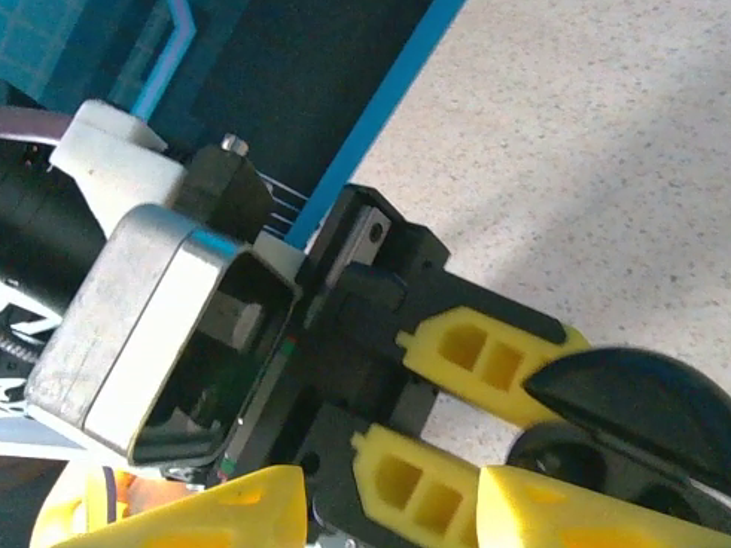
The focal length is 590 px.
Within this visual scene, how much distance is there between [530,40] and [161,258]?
1.582 ft

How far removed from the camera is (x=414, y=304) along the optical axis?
14.6 cm

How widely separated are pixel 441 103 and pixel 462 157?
0.085m

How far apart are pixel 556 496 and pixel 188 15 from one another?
0.629 metres

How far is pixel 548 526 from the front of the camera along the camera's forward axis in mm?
68

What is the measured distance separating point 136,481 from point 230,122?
481 mm

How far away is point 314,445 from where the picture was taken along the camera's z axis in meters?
0.144

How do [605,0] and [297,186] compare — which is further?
[297,186]

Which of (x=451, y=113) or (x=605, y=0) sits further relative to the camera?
(x=451, y=113)

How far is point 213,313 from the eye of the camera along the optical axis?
106mm

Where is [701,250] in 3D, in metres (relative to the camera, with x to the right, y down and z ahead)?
(0.188, -0.013, 0.319)

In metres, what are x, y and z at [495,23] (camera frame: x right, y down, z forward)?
(0.123, -0.239, 0.551)

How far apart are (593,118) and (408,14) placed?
344mm

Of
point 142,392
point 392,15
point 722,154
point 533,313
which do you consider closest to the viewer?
point 142,392

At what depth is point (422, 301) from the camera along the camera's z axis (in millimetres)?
145

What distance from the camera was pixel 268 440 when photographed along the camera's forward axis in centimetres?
14.9

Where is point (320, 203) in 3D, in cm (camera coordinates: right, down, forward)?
(-5.5, -8.7, 71.9)

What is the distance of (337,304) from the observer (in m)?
0.156

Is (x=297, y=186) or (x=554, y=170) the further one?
(x=297, y=186)

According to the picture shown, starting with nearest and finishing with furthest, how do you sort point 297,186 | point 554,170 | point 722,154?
point 722,154, point 554,170, point 297,186

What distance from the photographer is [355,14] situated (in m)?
0.655

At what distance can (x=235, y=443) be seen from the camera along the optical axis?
0.506ft

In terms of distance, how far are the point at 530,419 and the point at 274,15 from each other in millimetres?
597
